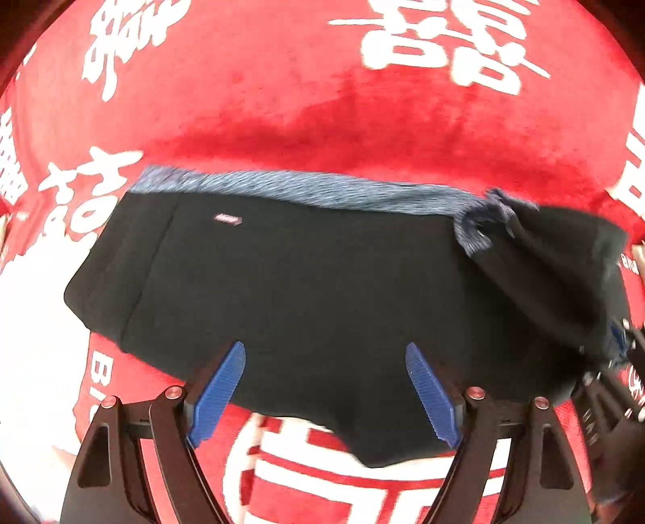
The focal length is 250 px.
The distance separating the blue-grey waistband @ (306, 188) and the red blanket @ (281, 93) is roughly 103 millimeters.
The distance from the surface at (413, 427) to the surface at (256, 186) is 242 millimeters.
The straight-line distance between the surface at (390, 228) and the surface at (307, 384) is 146 millimeters.
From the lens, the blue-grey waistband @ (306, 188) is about 223 millimeters away.
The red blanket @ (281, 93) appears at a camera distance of 193 millimeters.
